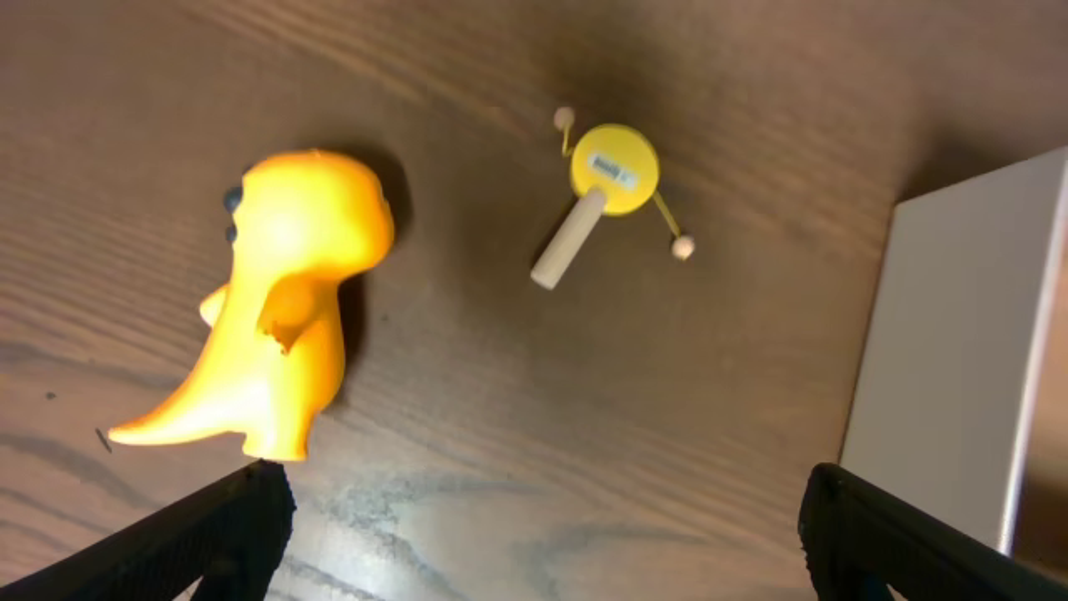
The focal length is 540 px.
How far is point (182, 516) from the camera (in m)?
0.07
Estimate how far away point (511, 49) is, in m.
0.31
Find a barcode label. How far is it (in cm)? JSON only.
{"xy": [603, 164], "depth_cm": 30.0}
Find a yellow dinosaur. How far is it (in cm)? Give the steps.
Location: (312, 236)
Endpoints: (212, 435), (350, 159)
Size in pixels = sqrt((350 - 212)^2 + (435 - 159)^2) = 309 px
Physical size ≈ 13.2 cm
Distance from the camera = focal length * physical size / size in pixels = 540 * 13.2 / 309 = 23.1 cm
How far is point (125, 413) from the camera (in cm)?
26.9
